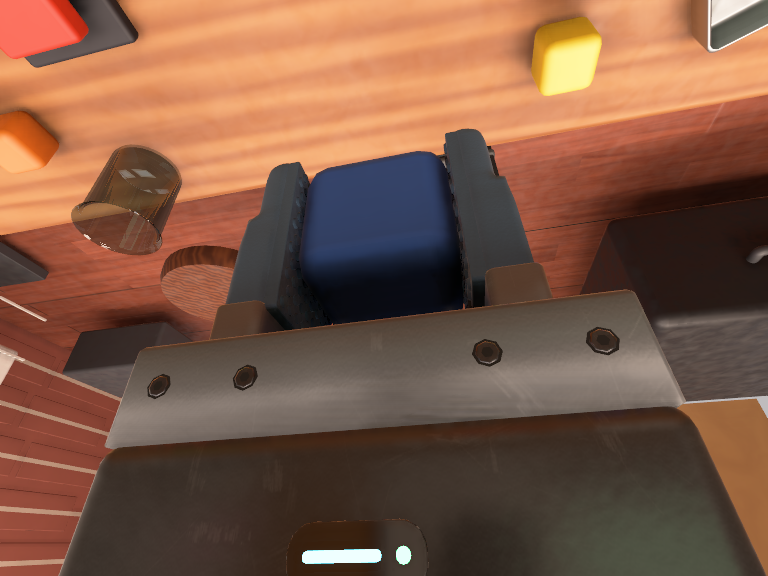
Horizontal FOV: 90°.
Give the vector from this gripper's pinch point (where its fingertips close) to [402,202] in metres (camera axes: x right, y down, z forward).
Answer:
(0.005, 0.009, -0.030)

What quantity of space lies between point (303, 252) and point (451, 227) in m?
0.04

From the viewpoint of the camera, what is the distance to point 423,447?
0.06 m

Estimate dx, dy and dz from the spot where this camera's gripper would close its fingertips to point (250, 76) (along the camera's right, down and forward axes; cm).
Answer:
(-12.0, -16.0, 21.7)

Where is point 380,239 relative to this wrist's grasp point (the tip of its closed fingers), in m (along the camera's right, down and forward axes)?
(-0.001, 0.020, -0.035)

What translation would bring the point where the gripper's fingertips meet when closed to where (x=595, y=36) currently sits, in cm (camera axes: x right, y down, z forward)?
(15.9, -15.8, 15.9)

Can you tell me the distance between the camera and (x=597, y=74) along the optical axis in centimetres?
34.9

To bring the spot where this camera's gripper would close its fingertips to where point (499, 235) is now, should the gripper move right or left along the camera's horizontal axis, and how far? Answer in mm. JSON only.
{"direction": "right", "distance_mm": 26}

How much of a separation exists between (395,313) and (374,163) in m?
0.04

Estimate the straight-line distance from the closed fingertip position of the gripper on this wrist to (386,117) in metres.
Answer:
0.29

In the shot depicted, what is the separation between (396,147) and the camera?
409mm

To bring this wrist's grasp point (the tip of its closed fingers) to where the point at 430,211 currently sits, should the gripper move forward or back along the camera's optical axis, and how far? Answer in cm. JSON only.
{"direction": "back", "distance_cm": 3.3}

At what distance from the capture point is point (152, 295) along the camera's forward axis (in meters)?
2.12

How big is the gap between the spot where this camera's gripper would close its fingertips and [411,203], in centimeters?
3.3

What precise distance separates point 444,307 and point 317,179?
52 mm

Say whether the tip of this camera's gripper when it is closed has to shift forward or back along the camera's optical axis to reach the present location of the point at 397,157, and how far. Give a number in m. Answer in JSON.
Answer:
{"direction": "back", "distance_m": 0.018}

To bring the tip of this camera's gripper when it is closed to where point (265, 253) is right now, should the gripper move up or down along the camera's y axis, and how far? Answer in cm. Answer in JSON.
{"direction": "down", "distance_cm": 2.3}

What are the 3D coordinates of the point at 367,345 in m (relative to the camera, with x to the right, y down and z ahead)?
(-0.003, 0.010, 0.068)

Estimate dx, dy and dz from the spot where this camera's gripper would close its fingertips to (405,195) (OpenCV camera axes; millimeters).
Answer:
(6, 7, -28)

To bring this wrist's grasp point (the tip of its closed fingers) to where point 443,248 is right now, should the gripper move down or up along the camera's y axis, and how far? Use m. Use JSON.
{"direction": "down", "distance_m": 0.022}
